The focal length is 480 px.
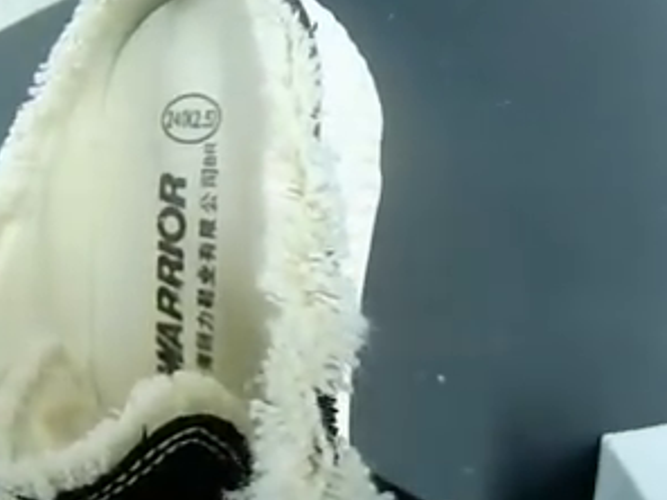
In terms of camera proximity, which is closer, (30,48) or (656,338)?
(656,338)

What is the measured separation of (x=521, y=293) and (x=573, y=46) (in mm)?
167

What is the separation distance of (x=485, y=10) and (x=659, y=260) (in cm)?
19.8

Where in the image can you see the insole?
(179, 271)

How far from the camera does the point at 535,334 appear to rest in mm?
286

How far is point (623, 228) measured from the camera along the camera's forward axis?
267 mm

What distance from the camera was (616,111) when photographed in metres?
0.26

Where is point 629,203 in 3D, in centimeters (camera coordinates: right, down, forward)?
(19.1, -3.4, 26.5)

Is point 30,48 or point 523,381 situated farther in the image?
point 30,48

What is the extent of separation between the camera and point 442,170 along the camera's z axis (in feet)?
0.94

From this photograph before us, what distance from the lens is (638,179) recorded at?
0.859 feet

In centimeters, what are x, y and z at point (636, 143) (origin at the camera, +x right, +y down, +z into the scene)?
(19.6, -7.4, 26.0)

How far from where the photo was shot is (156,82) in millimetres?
99

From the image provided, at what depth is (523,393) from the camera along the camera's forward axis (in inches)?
11.44

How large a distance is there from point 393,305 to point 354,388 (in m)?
0.06

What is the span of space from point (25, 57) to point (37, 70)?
25 millimetres

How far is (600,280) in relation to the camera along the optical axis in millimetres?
273

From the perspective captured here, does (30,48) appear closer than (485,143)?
No
